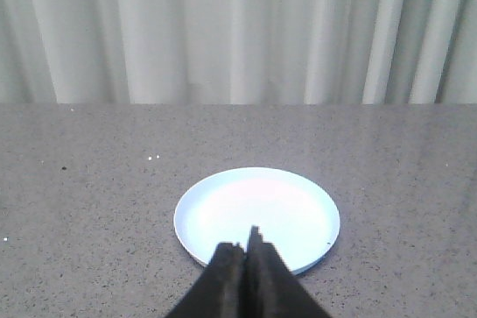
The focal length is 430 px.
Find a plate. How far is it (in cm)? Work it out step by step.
Pixel: (256, 215)
Opposite edges: (175, 211), (339, 226)
Span in pixels = sqrt((339 - 175)**2 + (226 - 211)**2) = 165 px
Actual span ~ 18.4 cm
Distance = focal length * actual span / span in pixels = 430 * 18.4 / 165 = 48.0 cm
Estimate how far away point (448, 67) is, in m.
0.769
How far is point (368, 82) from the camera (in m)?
0.756
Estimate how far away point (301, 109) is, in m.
0.751
